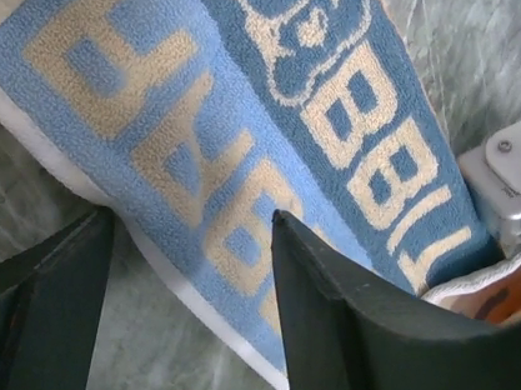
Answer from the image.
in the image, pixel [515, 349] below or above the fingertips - below
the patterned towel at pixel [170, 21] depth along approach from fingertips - 0.038 metres
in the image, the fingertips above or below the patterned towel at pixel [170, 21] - below
